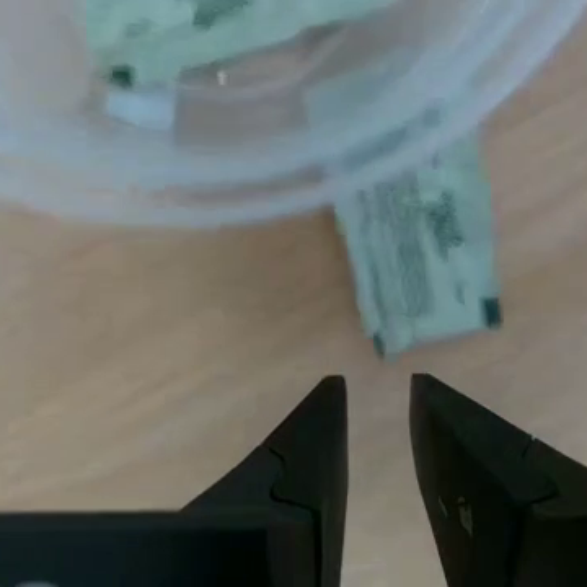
Question: Relative to my fingertips, how far to the side is the pale green Stevia packet located at (155, 38) in mm?
Answer: left 42

Question: wrist view, how much up or down to line the jaws with the pale green Stevia packet located at (155, 38) in mm?
Answer: up 68

Question: How far forward is the pale green Stevia packet located at (155, 38), measured from the fingertips along where the gripper points in mm? Just the number.
Answer: 12

